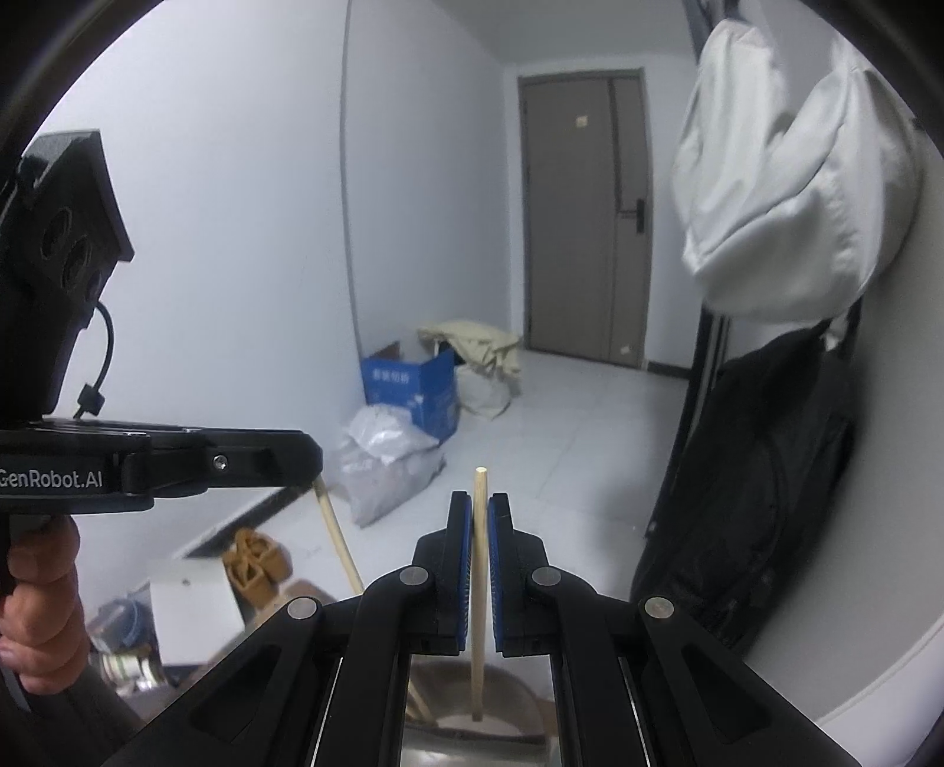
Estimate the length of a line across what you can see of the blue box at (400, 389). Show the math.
Actual span ≈ 38.0 cm
Opposite edges: (363, 385), (457, 397)
Apparent span = √((457 - 363)² + (397 - 385)²) = 95 px
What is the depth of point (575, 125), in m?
1.723
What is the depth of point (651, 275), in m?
1.943
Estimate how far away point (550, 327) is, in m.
2.448
